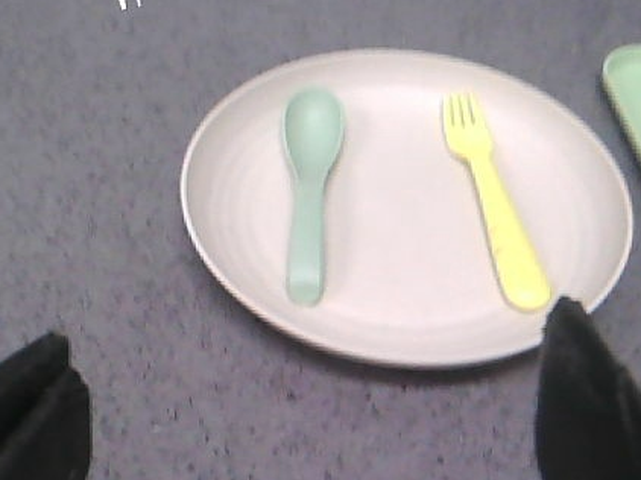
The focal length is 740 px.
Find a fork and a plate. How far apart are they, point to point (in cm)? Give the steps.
Fork: pixel (521, 278), depth ≈ 35.7 cm
Plate: pixel (413, 300), depth ≈ 36.0 cm
Offset in the image plane ≈ 5.2 cm
Depth offset = 36.0 - 35.7 = 0.3 cm
Straight-line distance = √(offset in the image plane² + depth offset²) = √(5.2² + 0.3²) = 5.2 cm
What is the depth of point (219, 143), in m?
0.404
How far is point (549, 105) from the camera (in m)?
0.425
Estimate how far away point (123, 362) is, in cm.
33.0
